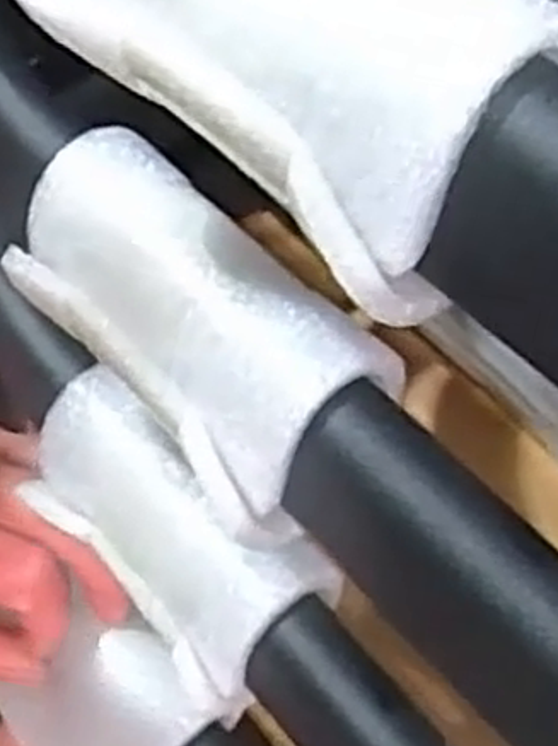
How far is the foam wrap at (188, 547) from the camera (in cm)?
28.9
